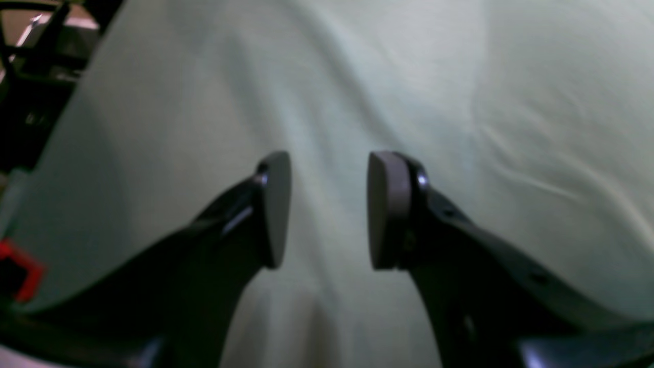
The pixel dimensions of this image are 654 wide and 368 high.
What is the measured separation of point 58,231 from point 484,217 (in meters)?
0.320

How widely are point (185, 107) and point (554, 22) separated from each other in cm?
32.7

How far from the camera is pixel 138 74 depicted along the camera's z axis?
0.247 meters

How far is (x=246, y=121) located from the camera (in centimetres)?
22.8

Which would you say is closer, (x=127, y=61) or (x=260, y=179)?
(x=260, y=179)

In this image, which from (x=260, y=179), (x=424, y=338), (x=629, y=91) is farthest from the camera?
(x=629, y=91)

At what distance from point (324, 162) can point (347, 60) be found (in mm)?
95

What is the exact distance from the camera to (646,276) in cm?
17.9

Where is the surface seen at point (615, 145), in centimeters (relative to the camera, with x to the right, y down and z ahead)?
(21.1, -3.1, 20.3)

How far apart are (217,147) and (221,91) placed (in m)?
0.052

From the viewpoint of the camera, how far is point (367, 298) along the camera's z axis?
18.5 cm

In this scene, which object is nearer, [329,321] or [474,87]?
[329,321]

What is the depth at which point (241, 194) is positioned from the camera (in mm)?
87

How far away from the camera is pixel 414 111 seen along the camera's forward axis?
8.70 inches

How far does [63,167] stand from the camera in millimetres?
226

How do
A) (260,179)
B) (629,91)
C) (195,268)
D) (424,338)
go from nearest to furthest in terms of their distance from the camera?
(195,268) → (260,179) → (424,338) → (629,91)

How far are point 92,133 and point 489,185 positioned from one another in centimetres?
32.2

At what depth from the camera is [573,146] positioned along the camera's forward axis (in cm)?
20.5

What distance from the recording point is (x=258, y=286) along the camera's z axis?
193 millimetres

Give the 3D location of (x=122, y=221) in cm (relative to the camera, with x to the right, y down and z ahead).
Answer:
(-16.1, 2.6, 21.1)

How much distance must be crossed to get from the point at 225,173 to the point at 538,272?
20.5 cm

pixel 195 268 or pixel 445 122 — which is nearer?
pixel 195 268

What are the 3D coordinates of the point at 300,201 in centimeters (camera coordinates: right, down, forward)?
(-2.4, 1.1, 20.8)
